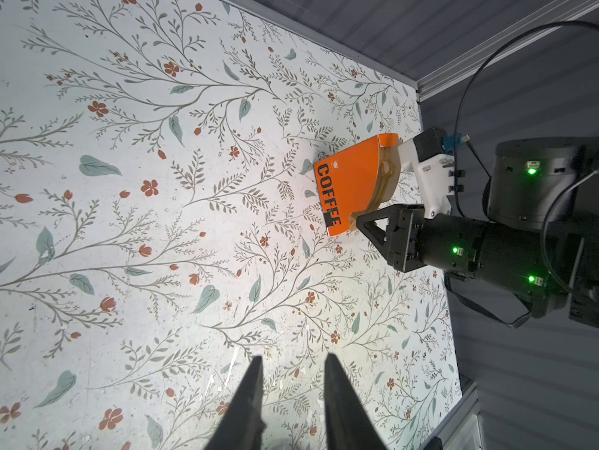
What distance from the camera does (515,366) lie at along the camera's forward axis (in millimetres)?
587

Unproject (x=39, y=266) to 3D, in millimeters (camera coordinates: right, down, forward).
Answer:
(-215, 32, 203)

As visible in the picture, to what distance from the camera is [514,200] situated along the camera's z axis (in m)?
0.208

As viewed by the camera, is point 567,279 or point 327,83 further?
point 327,83

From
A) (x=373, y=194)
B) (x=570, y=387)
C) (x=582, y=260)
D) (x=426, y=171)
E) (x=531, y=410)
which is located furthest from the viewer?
(x=531, y=410)

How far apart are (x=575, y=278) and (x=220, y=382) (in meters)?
0.335

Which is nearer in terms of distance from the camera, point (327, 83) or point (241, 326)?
point (241, 326)

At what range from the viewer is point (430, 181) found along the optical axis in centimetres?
28.9

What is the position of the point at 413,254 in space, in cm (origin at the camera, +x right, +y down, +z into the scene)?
(12.6, 3.0, 28.2)

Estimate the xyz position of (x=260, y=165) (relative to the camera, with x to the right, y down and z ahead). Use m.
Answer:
(-0.053, -0.076, 0.343)

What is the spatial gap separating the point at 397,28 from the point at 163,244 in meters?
0.551

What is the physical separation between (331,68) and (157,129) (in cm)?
32.4

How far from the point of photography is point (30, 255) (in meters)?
0.201

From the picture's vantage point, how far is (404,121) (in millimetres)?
586

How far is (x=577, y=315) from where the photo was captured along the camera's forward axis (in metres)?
0.193

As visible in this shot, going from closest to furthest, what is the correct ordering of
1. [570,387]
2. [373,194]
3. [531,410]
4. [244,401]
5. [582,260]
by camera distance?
[244,401] < [582,260] < [373,194] < [570,387] < [531,410]

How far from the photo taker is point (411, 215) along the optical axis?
266 mm

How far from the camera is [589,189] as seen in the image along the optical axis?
18.4 cm

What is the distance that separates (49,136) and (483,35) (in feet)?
2.511

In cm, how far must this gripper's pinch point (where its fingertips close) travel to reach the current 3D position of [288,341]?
26.3

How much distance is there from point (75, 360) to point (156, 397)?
7.8 centimetres

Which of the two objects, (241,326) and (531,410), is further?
(531,410)

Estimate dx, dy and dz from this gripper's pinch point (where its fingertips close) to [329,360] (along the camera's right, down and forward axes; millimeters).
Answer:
(14, -2, 3)

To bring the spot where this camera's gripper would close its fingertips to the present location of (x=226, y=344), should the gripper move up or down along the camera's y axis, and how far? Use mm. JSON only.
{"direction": "down", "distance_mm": 77}

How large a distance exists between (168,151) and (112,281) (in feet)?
0.443

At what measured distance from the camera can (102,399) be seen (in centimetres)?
21.8

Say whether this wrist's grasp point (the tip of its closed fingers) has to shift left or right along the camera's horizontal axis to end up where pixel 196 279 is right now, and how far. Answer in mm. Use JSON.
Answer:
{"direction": "left", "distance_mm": 111}
